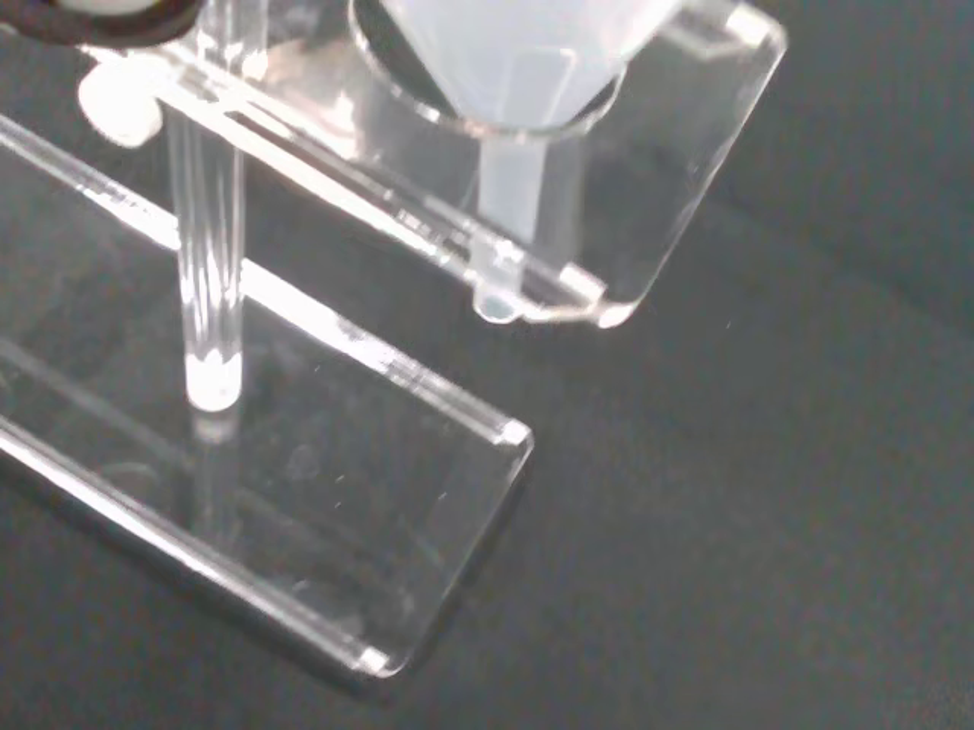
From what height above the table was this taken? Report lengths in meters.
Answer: 0.288
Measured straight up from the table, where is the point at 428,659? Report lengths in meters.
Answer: 0.000
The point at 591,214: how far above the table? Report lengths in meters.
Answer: 0.183
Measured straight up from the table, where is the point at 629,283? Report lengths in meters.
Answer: 0.184
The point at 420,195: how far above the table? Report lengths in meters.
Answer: 0.180
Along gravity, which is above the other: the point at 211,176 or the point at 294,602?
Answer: point at 211,176
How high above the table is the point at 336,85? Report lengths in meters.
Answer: 0.181
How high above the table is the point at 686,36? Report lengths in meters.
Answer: 0.183
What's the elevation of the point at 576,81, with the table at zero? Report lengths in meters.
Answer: 0.196
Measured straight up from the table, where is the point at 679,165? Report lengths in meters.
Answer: 0.183
